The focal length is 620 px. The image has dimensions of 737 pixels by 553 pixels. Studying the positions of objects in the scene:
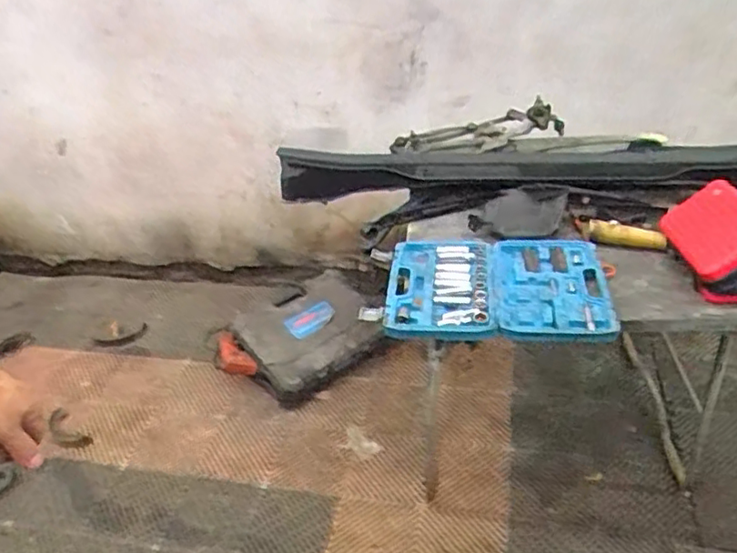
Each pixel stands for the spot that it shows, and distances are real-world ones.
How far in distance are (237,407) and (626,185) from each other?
1188 mm

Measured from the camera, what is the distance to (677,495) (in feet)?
4.985

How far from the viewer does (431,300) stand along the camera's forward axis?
44.33 inches

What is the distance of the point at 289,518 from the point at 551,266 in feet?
2.898

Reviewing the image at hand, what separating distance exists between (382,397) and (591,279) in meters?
0.853

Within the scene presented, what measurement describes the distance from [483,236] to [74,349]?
4.922ft

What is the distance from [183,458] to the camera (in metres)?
1.681

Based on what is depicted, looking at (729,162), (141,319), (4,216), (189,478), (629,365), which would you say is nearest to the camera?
(729,162)

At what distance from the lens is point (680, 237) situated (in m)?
1.187

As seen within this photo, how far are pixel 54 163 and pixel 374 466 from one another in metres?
1.721

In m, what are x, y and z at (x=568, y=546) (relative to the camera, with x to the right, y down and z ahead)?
(0.457, 0.617, 1.425)

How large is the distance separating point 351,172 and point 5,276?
169.9cm

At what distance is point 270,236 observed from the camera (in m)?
2.397

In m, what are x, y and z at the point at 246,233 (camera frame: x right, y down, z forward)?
(-0.479, -0.169, 2.440)

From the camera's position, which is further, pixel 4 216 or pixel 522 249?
pixel 4 216

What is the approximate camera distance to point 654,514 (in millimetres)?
1492

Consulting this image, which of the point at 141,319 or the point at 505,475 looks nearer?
the point at 505,475

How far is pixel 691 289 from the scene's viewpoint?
1.140 metres

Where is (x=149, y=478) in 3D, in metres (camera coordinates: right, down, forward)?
(-0.580, 0.537, 1.653)

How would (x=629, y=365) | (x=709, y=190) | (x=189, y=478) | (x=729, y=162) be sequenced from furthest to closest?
1. (x=629, y=365)
2. (x=189, y=478)
3. (x=729, y=162)
4. (x=709, y=190)

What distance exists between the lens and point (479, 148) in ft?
5.090

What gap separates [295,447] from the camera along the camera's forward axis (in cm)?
170.0
